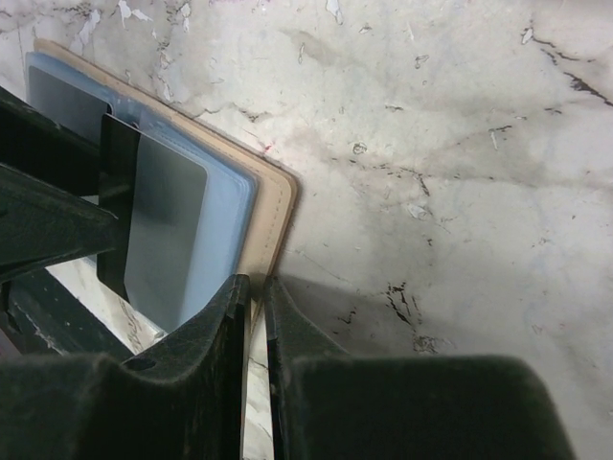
I'm trying to figure out if point (558,47) or point (27,295) is closer to the camera. Which?
(A) point (27,295)
(B) point (558,47)
(B) point (558,47)
Let me know the depth of point (142,208).
(A) 0.17 m
(B) 0.04 m
(C) 0.07 m
(D) 0.11 m
(A) 0.17 m
closer to camera: point (378,164) or point (542,122)?
(A) point (542,122)
(B) point (378,164)
(A) point (542,122)
Let me know whether point (580,42) is farther from the camera than 0.04 m.
(A) Yes
(B) No
(A) Yes
How far into the scene is point (7,151), counting from the camera?
(A) 0.23 m
(B) 0.10 m
(C) 0.15 m
(C) 0.15 m
If I drew a straight line from point (27,295) to point (580,42), how long would it be?
(A) 0.20 m
(B) 0.36 m
(B) 0.36 m
What distance is there between point (378,164) and point (558,47)? Round it.
0.05 m
